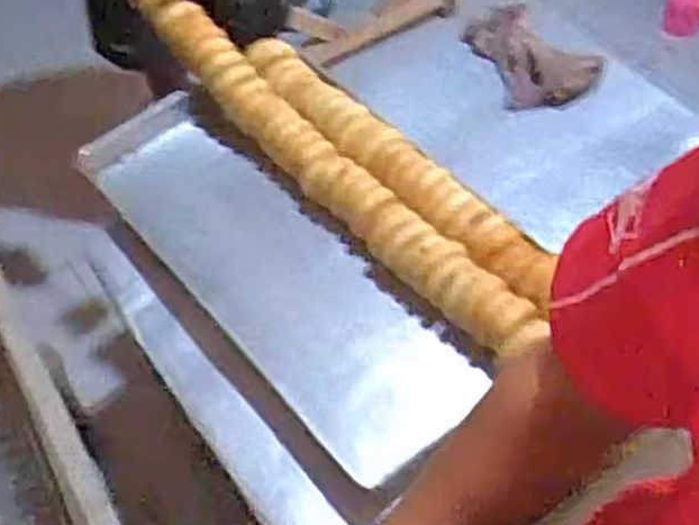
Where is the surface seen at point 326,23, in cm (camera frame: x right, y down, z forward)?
(-6.5, -68.1, 240.4)

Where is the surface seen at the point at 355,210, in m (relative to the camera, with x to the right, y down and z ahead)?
(0.008, -0.066, 1.080)

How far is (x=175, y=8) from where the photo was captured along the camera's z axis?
1246mm

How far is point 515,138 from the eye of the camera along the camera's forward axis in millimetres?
1212

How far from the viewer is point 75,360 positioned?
1.940 meters

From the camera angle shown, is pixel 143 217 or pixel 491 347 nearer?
pixel 491 347

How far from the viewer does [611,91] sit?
4.147 feet

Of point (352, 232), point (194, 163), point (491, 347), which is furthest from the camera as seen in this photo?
point (194, 163)

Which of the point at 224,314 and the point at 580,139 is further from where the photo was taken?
the point at 580,139

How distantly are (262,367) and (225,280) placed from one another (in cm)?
16.2

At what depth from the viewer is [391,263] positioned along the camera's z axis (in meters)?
1.055

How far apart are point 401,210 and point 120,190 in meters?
0.414

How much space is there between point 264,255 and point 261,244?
22mm

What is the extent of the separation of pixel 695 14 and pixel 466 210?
64.80 inches

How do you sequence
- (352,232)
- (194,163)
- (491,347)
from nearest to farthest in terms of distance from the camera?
(491,347) → (352,232) → (194,163)

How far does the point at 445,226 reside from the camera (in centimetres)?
105.7

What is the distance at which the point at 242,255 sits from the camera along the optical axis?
3.775ft

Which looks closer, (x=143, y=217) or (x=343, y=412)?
(x=343, y=412)

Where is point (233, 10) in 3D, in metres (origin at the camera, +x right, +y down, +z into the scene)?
(-0.328, -0.711, 2.394)

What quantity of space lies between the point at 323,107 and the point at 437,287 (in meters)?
0.357

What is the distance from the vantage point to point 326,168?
3.729 feet

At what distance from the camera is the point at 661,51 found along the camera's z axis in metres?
2.300

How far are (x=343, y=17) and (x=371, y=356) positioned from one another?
162.0cm
